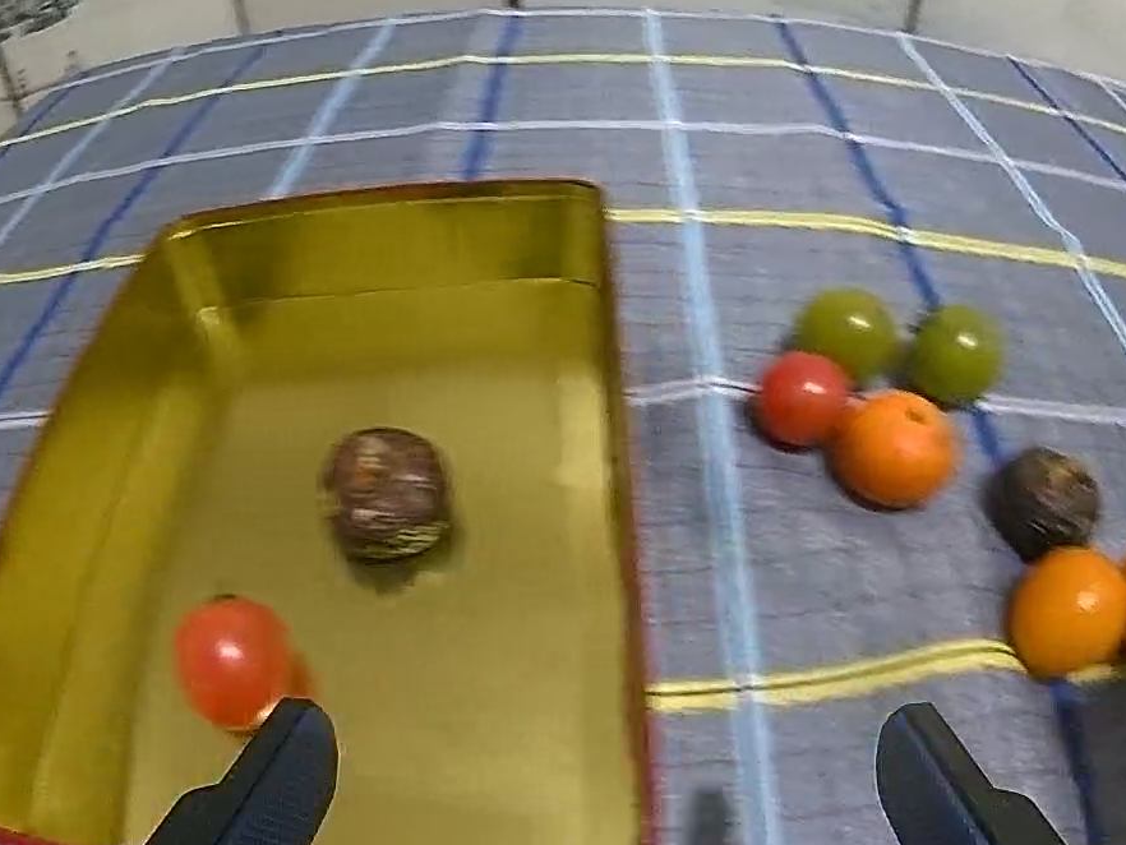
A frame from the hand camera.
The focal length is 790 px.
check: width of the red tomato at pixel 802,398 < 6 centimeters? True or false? True.
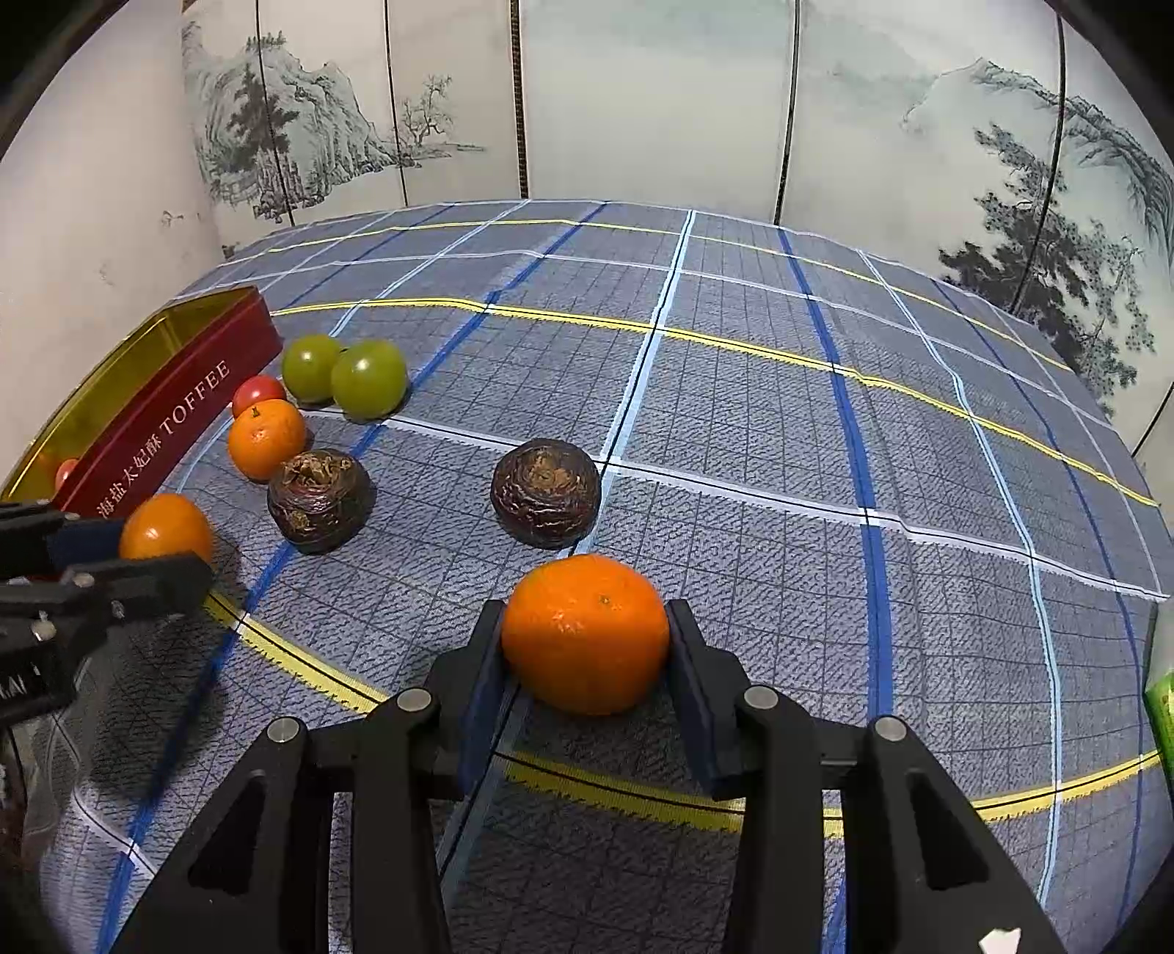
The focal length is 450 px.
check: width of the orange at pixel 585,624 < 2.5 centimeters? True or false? False.
